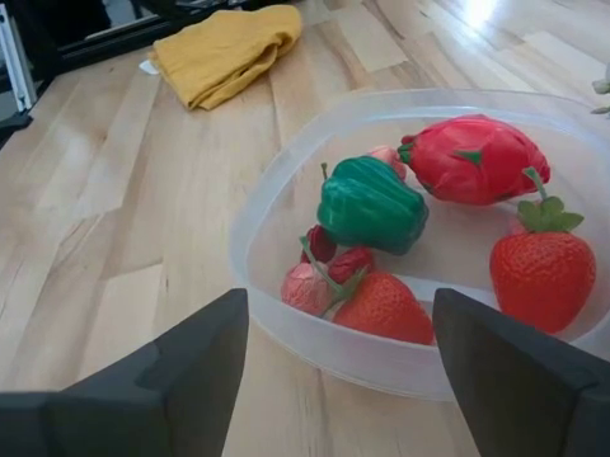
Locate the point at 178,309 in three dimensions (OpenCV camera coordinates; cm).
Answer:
(-7.5, 4.8, 24.6)

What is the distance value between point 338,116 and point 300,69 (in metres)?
0.208

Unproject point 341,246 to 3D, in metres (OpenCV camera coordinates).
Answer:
(0.019, 0.010, 0.223)

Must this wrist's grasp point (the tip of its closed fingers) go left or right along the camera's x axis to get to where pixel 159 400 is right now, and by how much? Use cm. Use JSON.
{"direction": "left", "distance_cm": 3.1}

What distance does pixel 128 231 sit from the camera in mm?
312

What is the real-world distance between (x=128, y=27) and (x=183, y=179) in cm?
46.1

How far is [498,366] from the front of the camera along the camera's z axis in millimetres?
77

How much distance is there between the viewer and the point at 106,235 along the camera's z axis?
31.7 cm

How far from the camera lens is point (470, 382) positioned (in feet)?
0.287

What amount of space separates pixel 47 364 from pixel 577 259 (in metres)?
0.278

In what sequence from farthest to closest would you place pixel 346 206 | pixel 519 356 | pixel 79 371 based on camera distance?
pixel 79 371 → pixel 346 206 → pixel 519 356

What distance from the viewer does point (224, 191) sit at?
31.9 centimetres

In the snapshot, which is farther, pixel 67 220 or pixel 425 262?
pixel 67 220

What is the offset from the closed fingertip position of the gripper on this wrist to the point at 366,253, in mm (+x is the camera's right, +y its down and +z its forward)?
(18, -7, 92)

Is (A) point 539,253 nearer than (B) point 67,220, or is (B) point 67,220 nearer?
(A) point 539,253

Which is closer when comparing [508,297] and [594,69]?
[508,297]

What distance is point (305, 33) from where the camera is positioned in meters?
0.509

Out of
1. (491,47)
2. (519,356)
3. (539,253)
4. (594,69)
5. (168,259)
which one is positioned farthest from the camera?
(491,47)

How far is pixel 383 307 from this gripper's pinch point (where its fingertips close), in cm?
6.2

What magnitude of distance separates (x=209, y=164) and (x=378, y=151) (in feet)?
0.532

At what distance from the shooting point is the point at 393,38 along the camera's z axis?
1.434 feet

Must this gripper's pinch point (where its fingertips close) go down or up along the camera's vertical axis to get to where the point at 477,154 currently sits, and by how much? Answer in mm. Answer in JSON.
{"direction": "up", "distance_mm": 56}

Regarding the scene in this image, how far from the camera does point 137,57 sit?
610 millimetres

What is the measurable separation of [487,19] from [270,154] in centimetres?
27.1

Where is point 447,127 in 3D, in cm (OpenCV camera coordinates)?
(7.7, -5.4, 22.2)

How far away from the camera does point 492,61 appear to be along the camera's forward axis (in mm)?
356

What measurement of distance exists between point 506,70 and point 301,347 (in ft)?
0.985
